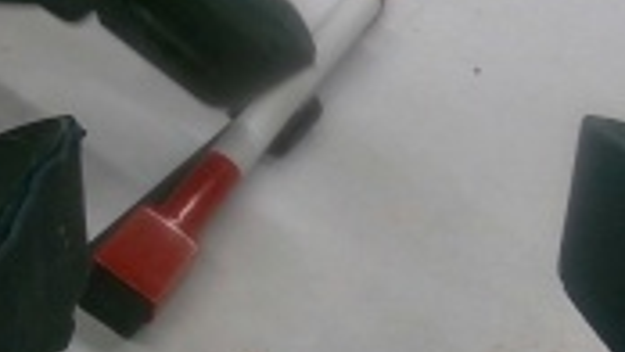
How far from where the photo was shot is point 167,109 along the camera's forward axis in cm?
19.8

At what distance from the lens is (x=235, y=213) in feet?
0.607

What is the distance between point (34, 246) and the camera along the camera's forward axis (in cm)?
7.8

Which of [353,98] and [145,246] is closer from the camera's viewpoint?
[145,246]

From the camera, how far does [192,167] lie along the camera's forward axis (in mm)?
183

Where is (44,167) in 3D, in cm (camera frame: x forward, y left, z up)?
(8.2, 2.9, 0.1)

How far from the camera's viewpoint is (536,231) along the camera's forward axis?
0.639 feet

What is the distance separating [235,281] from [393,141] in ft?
0.198

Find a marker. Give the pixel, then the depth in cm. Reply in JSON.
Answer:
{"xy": [199, 199], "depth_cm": 17.3}

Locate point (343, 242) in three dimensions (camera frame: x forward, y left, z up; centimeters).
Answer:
(18.4, -0.7, -1.5)

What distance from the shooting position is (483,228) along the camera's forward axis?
193 mm

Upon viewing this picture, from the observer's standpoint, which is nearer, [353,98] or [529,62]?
[353,98]

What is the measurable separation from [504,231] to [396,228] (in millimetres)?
27

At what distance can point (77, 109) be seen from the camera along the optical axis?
19.4 cm

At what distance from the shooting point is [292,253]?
7.11 inches

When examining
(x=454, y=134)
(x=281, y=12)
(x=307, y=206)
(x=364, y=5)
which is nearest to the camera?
(x=281, y=12)

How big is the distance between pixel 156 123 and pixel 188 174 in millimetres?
24

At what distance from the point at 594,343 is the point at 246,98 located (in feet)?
0.307
